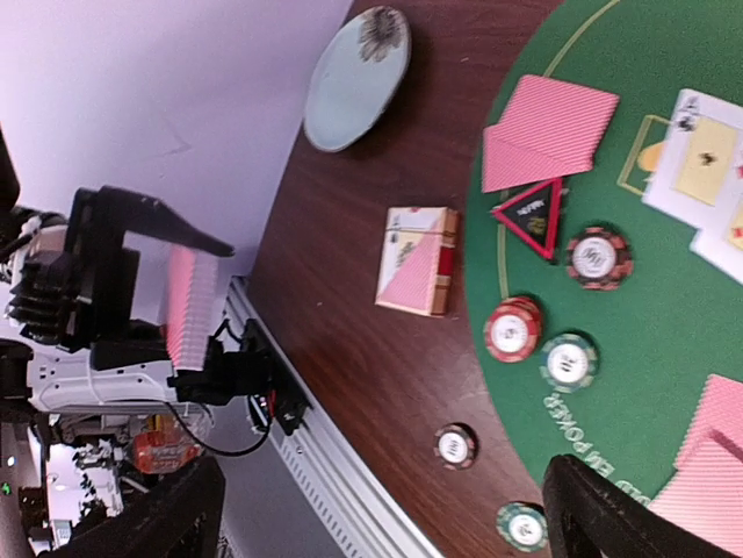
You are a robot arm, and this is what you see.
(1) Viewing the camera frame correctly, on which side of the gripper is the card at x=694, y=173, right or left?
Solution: Right
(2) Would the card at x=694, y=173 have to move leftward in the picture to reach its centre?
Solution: Yes
